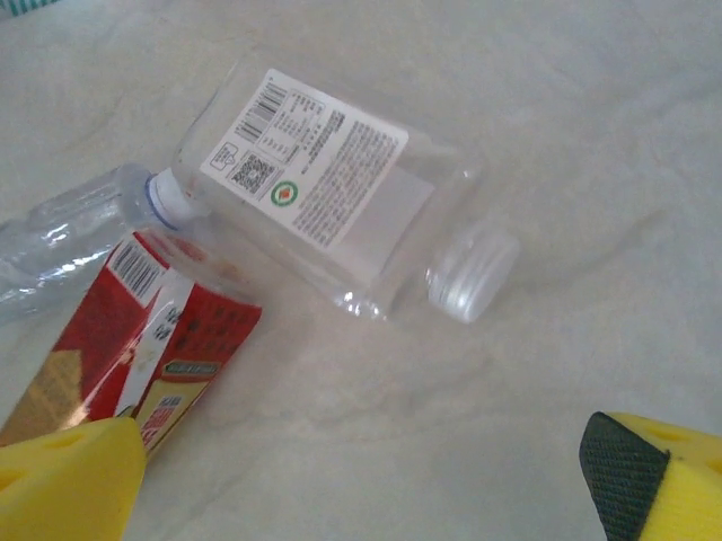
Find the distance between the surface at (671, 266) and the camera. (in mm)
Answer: Maybe 183 mm.
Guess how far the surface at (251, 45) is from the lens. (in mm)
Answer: 293 mm or so.
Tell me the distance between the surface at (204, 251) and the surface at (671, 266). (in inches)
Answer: The distance is about 8.6 in.
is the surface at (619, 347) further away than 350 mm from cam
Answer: no
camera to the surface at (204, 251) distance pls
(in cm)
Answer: It's 23.6 cm away.
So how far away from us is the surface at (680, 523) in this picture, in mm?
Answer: Maybe 66 mm.
